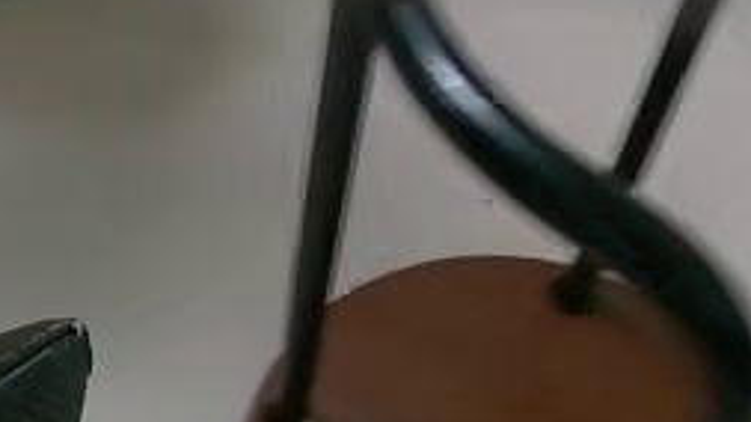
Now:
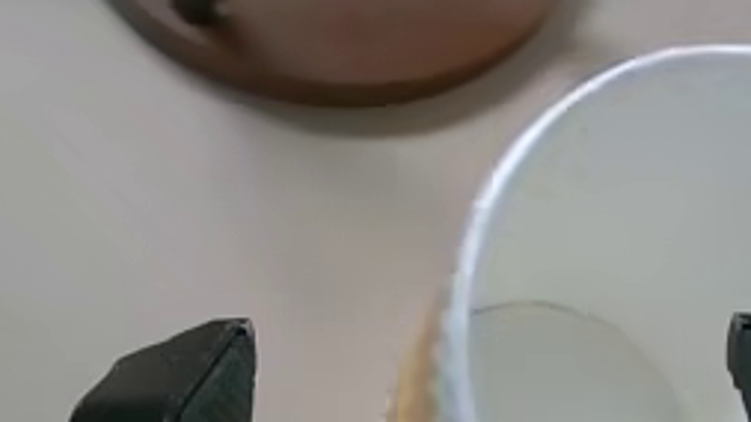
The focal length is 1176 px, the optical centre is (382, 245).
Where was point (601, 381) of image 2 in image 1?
out of view
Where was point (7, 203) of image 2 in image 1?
out of view
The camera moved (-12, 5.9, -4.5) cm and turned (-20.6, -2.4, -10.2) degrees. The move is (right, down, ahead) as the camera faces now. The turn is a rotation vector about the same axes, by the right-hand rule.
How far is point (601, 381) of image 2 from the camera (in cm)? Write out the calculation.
Match in image 1: out of view, so can't triangulate
Estimated depth ≈ 20.5 cm
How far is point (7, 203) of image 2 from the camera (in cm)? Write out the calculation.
Match in image 1: out of view, so can't triangulate
Estimated depth ≈ 19.5 cm
